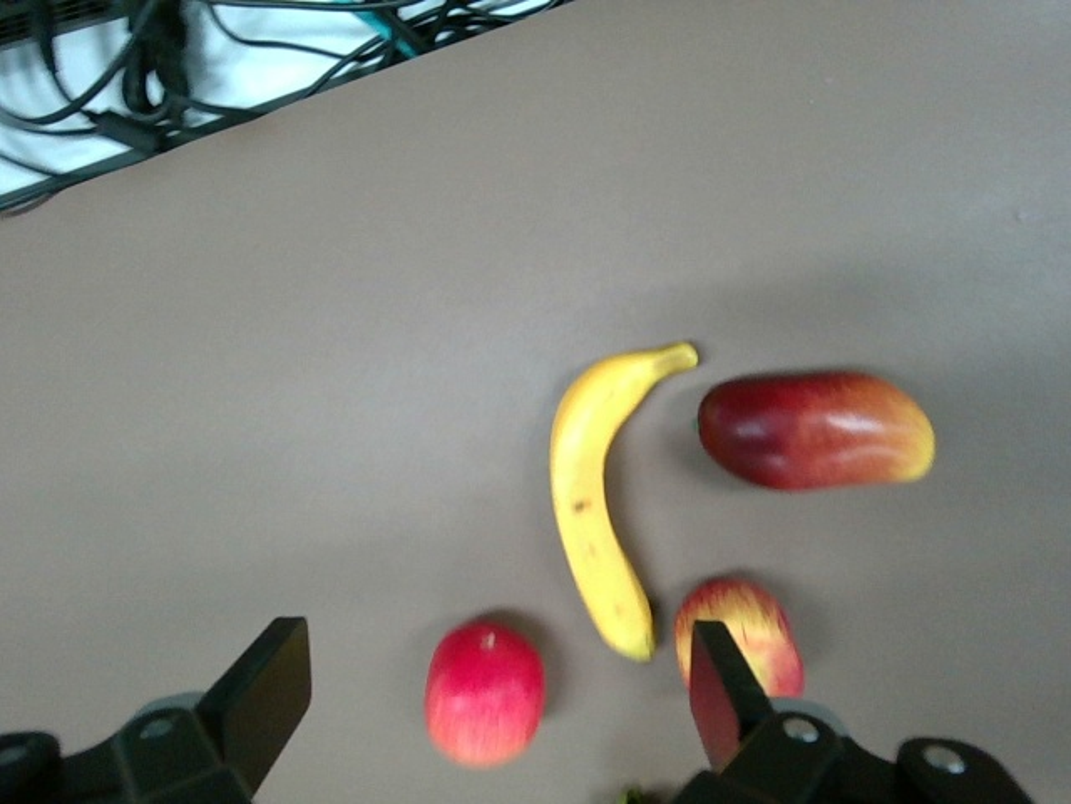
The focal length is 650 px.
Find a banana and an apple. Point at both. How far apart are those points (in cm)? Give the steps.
Banana: pixel (611, 389), depth: about 37.0 cm
Apple: pixel (486, 694), depth: about 37.0 cm
Difference across the image: about 18.8 cm
Depth difference = 37.0 - 37.0 = 0.0 cm
Distance = sqrt(difference across the image^2 + depth difference^2) = sqrt(18.8^2 + 0.0^2) = 18.8 cm
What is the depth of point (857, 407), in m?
0.327
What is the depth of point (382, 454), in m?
0.434
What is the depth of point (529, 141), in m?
0.399
